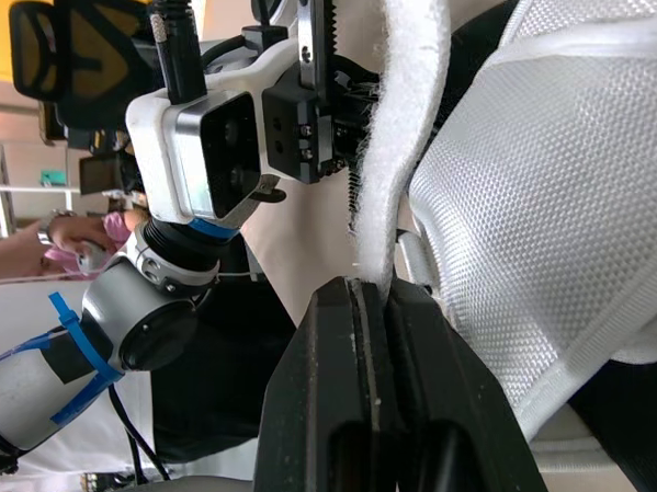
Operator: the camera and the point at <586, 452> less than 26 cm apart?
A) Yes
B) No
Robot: A) Yes
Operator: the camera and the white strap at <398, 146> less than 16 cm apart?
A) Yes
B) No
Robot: A) Yes
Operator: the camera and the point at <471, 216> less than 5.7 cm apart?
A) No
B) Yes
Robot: A) No
